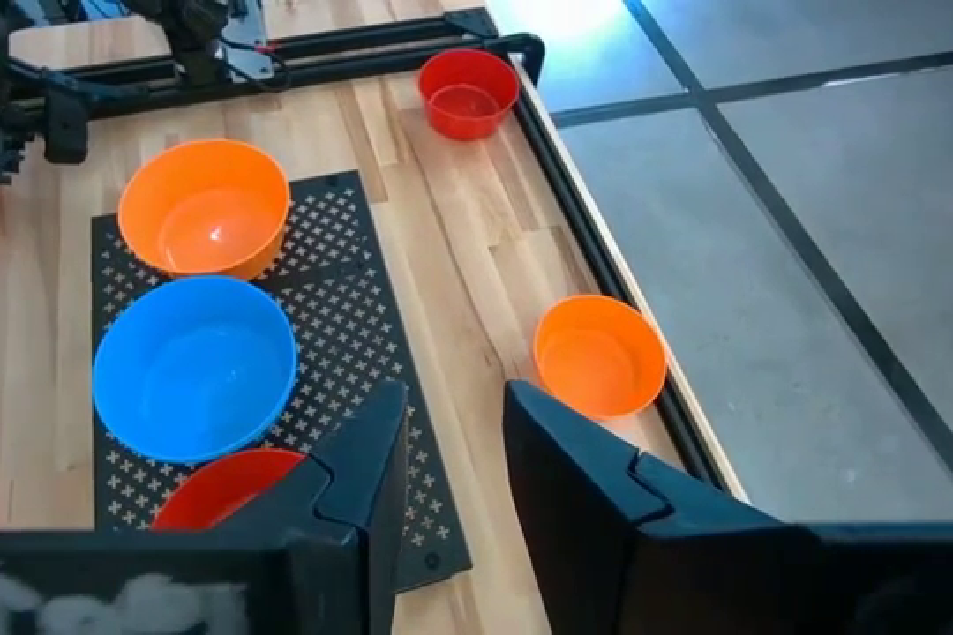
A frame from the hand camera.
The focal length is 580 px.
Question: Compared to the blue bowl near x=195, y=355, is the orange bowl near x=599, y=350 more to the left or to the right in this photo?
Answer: Right.

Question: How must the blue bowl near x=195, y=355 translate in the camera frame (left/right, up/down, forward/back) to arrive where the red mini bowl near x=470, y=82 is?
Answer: 21.7 cm to the right, 32.1 cm up and 33.8 cm forward.

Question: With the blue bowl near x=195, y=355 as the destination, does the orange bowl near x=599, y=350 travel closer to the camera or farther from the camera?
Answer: Closer.

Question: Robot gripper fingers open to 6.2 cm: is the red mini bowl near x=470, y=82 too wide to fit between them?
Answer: Yes.

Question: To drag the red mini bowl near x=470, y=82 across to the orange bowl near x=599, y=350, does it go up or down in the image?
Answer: Down.

